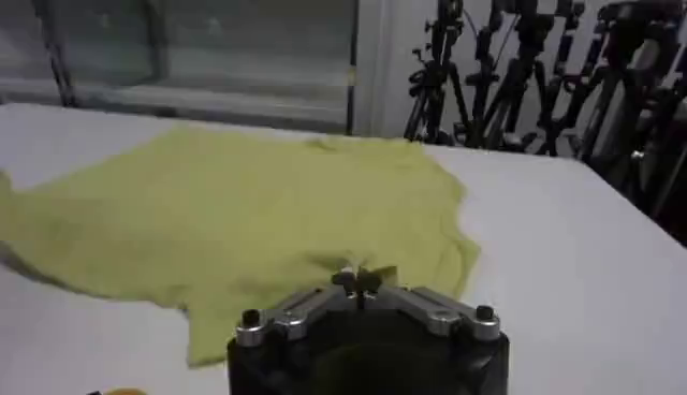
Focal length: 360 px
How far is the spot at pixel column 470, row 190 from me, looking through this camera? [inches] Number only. 19.4
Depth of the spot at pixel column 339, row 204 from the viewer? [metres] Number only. 0.432
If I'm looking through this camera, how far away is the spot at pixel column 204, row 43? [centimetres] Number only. 146.8
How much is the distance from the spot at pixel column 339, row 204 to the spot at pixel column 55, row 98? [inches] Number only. 55.9
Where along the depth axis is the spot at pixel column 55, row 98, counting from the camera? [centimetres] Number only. 128.8
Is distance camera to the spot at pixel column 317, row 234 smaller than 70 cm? yes
